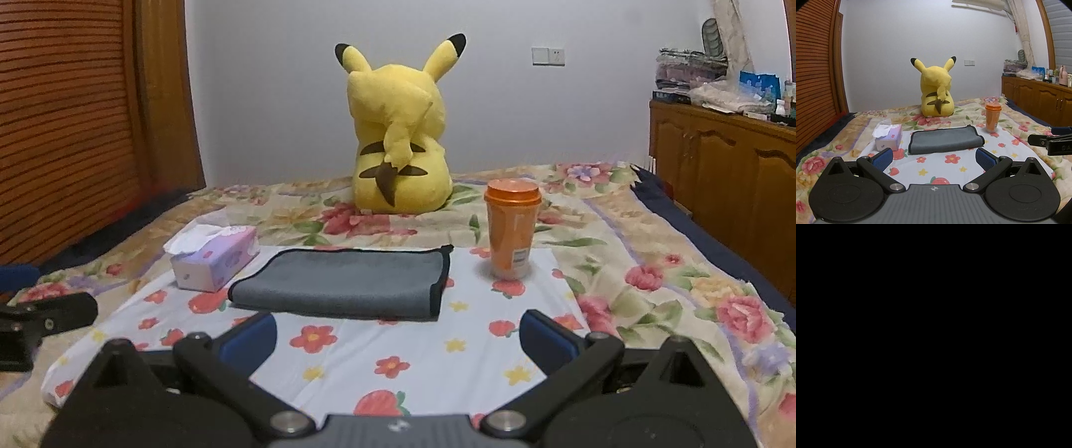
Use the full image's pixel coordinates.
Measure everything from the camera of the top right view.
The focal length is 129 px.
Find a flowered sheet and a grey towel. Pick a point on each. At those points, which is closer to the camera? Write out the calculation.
Flowered sheet: pixel (951, 165), depth ~ 40.2 cm
Grey towel: pixel (944, 140), depth ~ 52.7 cm
Depths: 40.2 < 52.7
Closer: flowered sheet
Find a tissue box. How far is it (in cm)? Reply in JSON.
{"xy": [889, 137], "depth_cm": 48.3}
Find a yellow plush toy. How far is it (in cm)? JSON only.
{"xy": [936, 91], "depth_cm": 86.2}
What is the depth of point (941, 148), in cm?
47.8
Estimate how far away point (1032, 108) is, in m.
1.306
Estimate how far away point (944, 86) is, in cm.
81.4
